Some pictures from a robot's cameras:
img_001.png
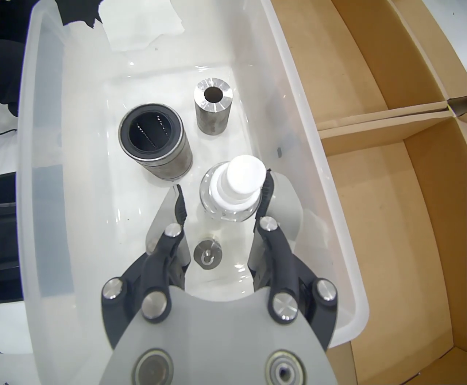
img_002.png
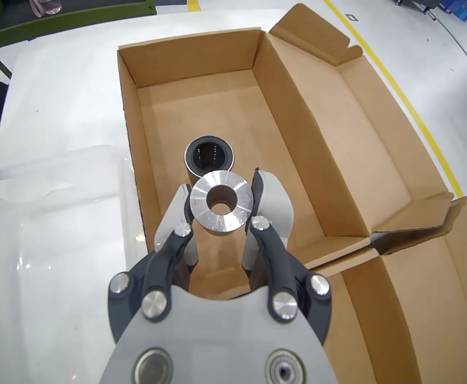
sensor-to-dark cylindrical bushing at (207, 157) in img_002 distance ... 7.9 inches.
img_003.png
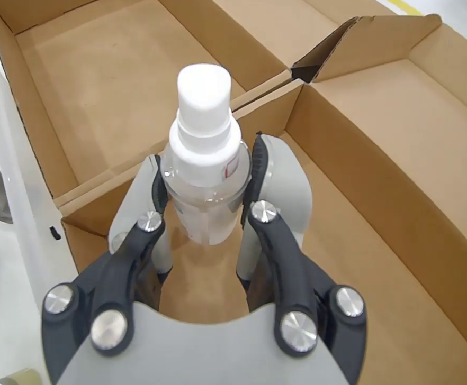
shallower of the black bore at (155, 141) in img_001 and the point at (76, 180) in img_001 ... The point at (76, 180) in img_001.
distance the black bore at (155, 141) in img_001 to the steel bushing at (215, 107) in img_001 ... 2.9 inches.
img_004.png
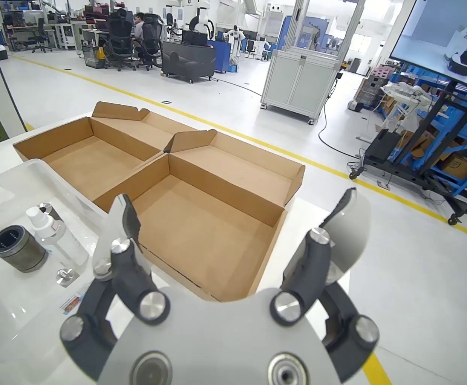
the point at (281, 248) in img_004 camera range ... 15.5 inches.
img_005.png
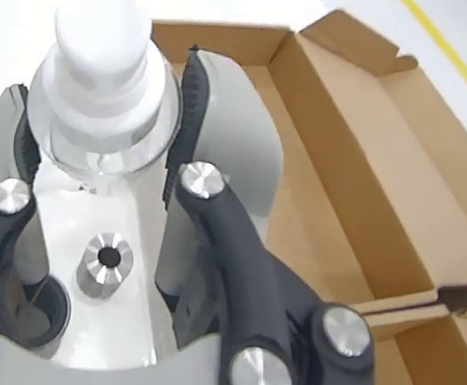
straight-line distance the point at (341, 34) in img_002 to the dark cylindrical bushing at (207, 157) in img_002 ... 13.0 inches.
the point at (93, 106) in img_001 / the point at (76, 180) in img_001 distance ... 4.2 inches.
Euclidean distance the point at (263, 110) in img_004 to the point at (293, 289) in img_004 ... 108.2 inches.
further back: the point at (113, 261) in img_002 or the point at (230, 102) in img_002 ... The point at (230, 102) in img_002.
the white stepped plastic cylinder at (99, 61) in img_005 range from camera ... 3.0 inches.
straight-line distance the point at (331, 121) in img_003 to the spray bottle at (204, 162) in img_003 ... 6.1 inches.
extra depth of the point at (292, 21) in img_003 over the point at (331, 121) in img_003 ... 2.7 inches.
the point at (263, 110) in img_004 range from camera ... 98.6 inches.
